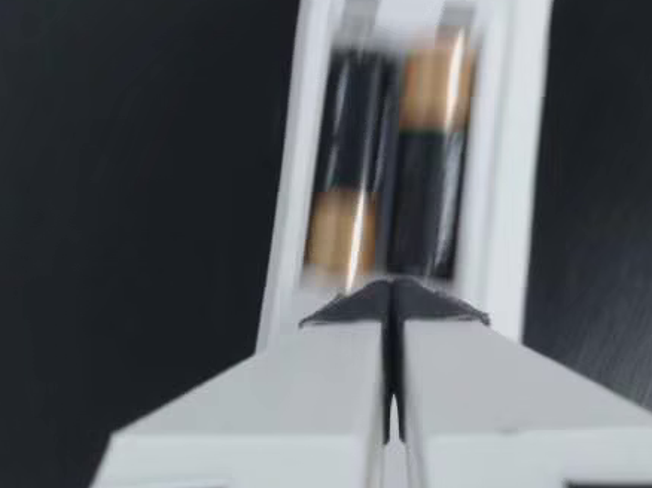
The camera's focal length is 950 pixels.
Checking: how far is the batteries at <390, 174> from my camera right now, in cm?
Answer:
20 cm
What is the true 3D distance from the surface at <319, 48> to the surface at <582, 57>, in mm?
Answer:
64 mm
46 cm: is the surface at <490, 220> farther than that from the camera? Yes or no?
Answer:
no
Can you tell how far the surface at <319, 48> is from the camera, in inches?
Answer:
8 in
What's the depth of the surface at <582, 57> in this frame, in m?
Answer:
0.22 m
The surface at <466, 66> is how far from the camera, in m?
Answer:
0.20 m
